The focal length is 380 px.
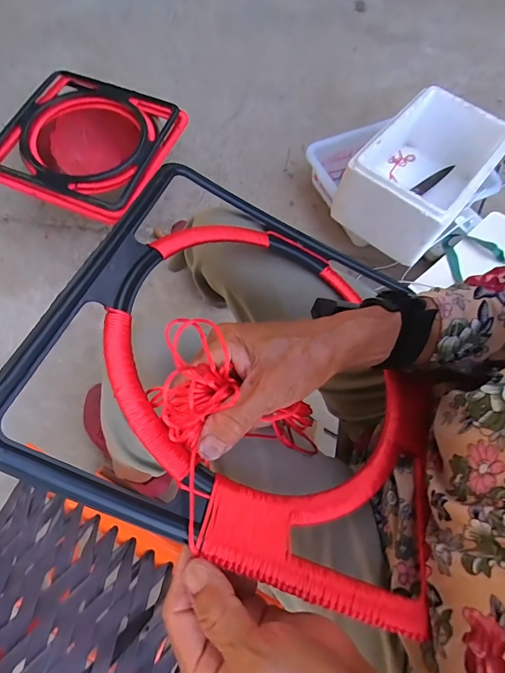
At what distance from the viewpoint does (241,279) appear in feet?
1.38

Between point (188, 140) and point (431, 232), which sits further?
point (188, 140)

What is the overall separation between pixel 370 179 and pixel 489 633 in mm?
692

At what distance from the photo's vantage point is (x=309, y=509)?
0.26m

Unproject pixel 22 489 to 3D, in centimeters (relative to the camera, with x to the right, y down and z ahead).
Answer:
(-24.9, 16.4, 38.8)

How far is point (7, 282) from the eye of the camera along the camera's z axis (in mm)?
813

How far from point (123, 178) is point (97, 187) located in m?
0.06

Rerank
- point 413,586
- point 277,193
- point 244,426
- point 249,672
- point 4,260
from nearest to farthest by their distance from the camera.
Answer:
point 249,672, point 244,426, point 413,586, point 4,260, point 277,193

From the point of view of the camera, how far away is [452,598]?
239mm

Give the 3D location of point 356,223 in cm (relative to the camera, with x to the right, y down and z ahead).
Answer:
(21.9, -24.2, 82.3)

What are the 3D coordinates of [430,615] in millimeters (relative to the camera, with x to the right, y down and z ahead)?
(112, 177, 246)

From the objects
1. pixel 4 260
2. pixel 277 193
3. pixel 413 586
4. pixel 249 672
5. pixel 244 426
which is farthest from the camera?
pixel 277 193

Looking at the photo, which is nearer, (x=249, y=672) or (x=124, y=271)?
(x=249, y=672)

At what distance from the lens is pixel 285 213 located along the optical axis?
935 mm

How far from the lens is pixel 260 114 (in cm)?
111.4

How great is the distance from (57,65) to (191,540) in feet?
4.58

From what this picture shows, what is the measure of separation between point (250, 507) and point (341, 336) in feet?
0.42

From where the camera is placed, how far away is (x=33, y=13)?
3.781ft

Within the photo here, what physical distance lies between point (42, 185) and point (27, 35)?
774 millimetres

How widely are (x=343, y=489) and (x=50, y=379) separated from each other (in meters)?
0.66

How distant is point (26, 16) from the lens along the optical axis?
3.788 ft

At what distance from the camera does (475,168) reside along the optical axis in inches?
34.70

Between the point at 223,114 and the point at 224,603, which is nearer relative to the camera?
the point at 224,603
